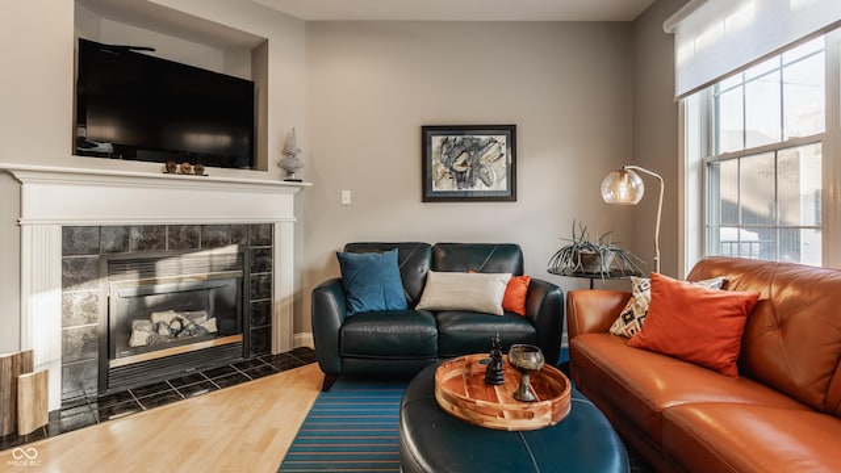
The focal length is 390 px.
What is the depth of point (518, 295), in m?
2.689
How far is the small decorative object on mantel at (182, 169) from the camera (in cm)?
262.7
